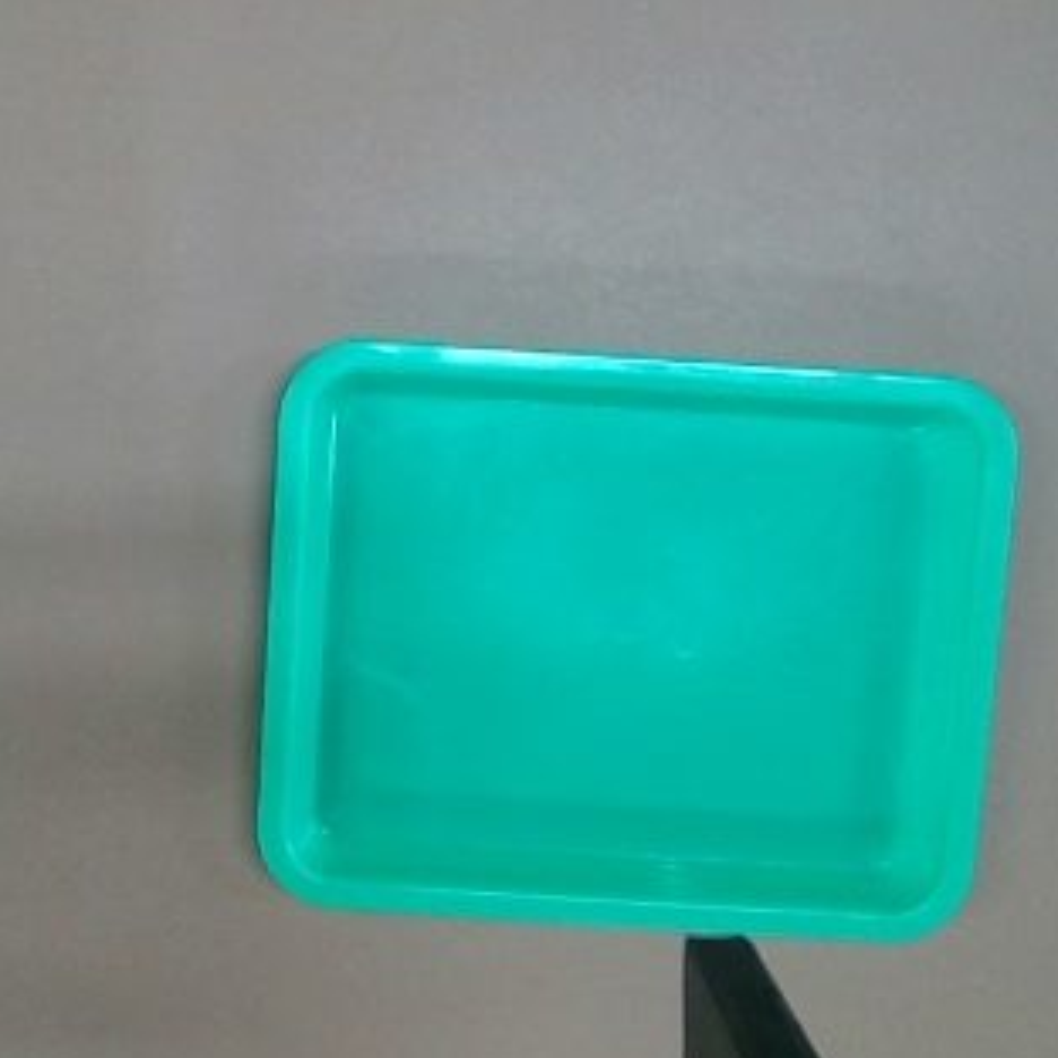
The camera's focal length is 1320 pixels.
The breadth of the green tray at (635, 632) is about 0.330 metres.
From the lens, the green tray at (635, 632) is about 0.620 metres away.
